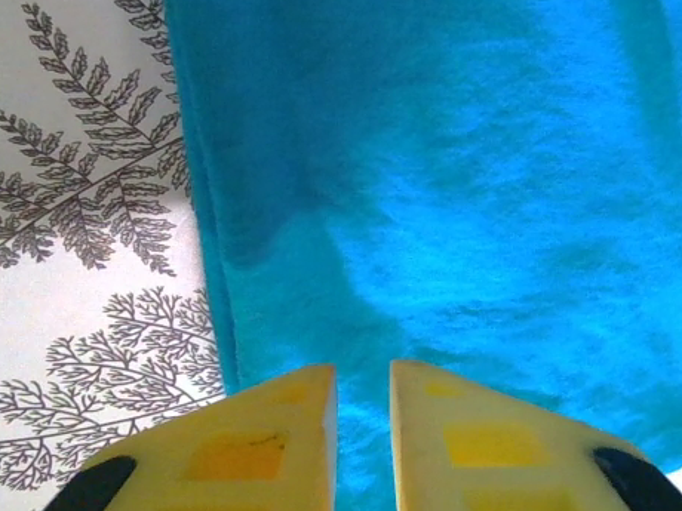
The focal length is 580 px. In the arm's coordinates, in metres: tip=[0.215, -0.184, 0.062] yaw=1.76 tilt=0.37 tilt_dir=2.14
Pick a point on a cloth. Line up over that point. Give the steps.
Cloth: at (497, 120)
Going straight down, the gripper lands at: (301, 278)
Offset right in the image: about 0.046 m
Offset up in the image: about 0.033 m
Image right, in the arm's axes = (cos(yaw), sin(yaw)) = (cos(1.76), sin(1.76)) = (-0.188, 0.982)
Image up, in the arm's axes = (-sin(yaw), cos(yaw)) = (-0.982, -0.188)
Move = offset right * image right + offset up * image up = 0.046 * (-0.188, 0.982) + 0.033 * (-0.982, -0.188) = (-0.041, 0.039) m
Target = tip + move = (0.215, -0.184) + (-0.041, 0.039) = (0.174, -0.145) m
Length of the move = sqrt((-0.041)^2 + 0.039^2) = 0.057 m
Already lined up (within 0.02 m)? 0.057 >= 0.02, so no
